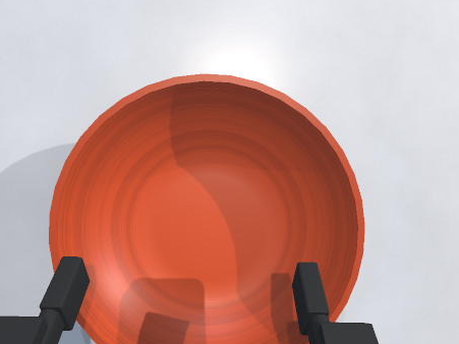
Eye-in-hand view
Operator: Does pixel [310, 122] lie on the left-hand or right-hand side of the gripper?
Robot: right
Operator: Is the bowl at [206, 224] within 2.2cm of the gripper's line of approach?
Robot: yep
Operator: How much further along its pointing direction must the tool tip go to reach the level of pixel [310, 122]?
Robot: 4.6cm
